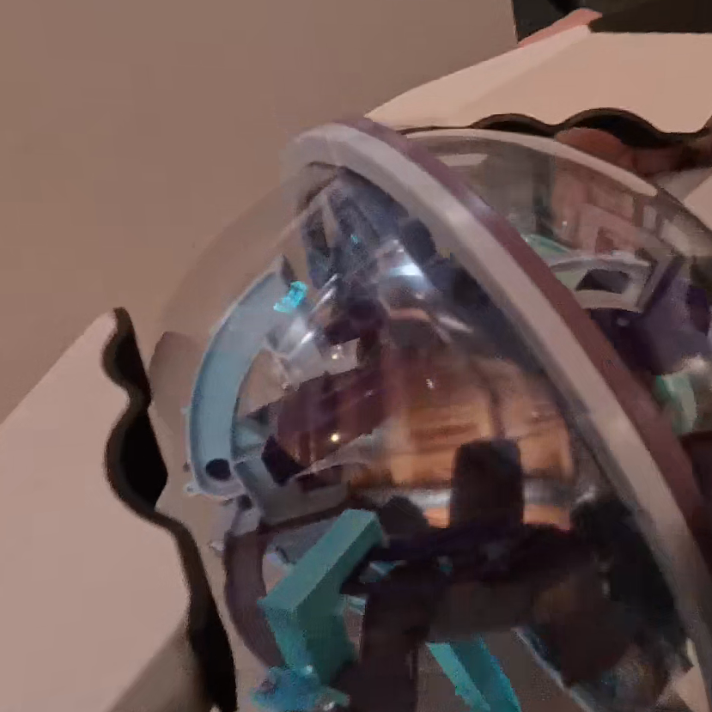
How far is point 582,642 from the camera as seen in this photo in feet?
0.342

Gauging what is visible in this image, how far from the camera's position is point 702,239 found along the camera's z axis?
0.417 feet

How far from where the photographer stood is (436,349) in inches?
4.29

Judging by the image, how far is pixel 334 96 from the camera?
292 millimetres

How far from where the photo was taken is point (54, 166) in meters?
0.273

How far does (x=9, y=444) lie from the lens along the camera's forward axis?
102 millimetres
